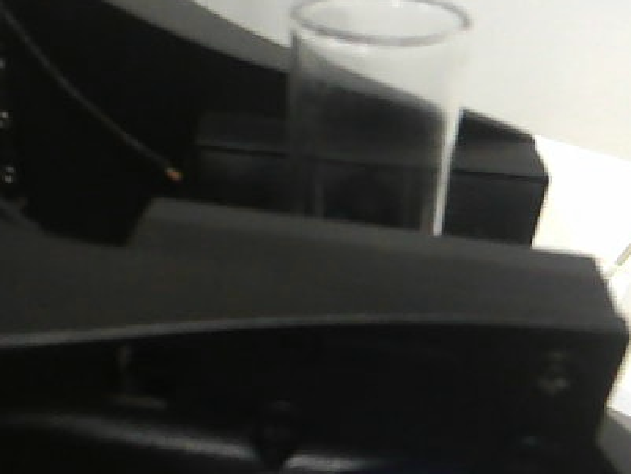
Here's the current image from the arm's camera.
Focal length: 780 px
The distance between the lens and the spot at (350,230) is 0.078 metres.
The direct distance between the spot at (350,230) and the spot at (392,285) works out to 0.008 metres.
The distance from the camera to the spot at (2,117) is 0.157 metres.
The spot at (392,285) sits 0.073 metres from the camera.
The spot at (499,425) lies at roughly 0.076 metres from the camera.
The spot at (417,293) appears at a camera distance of 0.072 metres.
